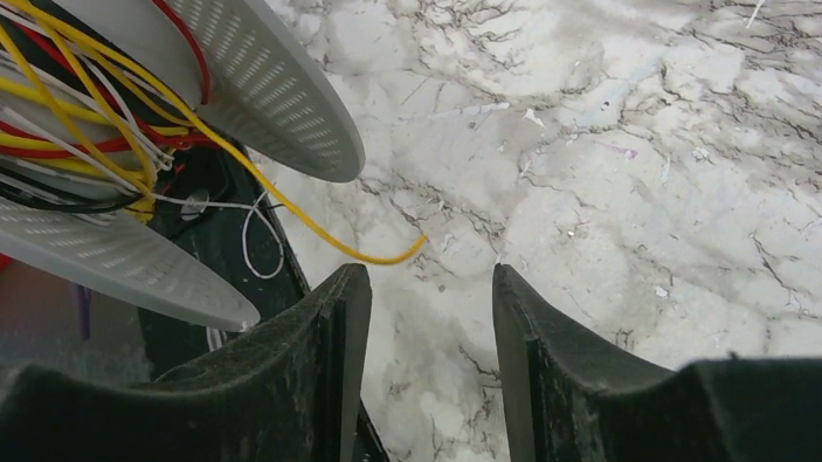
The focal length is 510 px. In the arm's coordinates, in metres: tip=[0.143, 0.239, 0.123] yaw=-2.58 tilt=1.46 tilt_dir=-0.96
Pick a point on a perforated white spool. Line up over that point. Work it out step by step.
Perforated white spool: at (115, 259)
Where the gripper would land: (540, 371)
Error right in the picture ≈ -0.075 m
Error up in the picture ≈ 0.000 m
Picture right, in the arm's axes = (cos(yaw), sin(yaw)) = (cos(-2.58), sin(-2.58)) = (-0.846, -0.533)
Picture up, in the arm's axes = (-sin(yaw), cos(yaw)) = (0.533, -0.846)
Move = error right * picture right + error up * picture up = -0.075 * (-0.846, -0.533) + 0.000 * (0.533, -0.846) = (0.063, 0.040) m
New position = tip + move = (0.143, 0.239) + (0.063, 0.040) = (0.206, 0.279) m
Distance to move = sqrt(0.063^2 + 0.040^2) = 0.075 m
Lined up before the move (within 0.02 m)? 0.075 >= 0.02, so no
